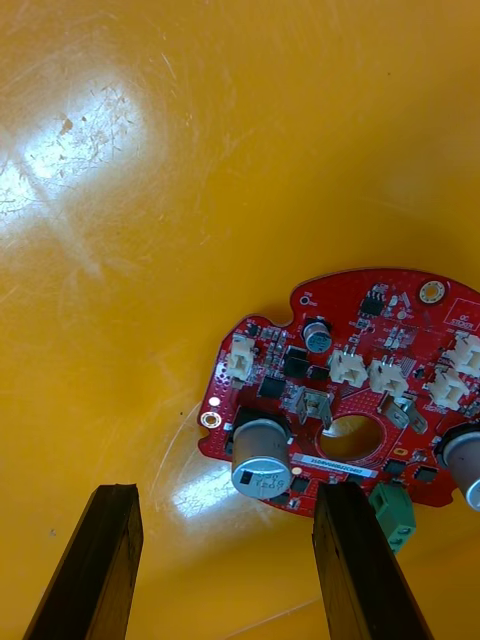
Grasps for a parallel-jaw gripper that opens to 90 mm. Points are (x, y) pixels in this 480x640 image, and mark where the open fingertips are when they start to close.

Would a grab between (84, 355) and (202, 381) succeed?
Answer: No

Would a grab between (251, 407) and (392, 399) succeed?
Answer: No

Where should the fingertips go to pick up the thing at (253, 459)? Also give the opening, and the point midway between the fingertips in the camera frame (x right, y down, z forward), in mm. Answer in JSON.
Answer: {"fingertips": [[194, 446], [326, 443]], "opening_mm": 38, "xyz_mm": [9, 39, 113]}

